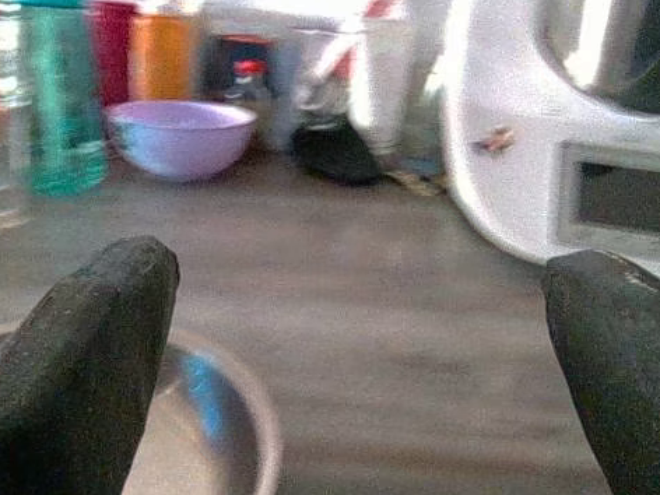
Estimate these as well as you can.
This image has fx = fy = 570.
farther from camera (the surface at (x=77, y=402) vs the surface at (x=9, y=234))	the surface at (x=9, y=234)
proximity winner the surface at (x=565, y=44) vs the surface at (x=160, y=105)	the surface at (x=565, y=44)
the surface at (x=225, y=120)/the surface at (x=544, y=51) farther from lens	the surface at (x=225, y=120)
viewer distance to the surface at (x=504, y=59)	43.4cm
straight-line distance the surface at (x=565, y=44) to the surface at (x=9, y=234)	41.6cm
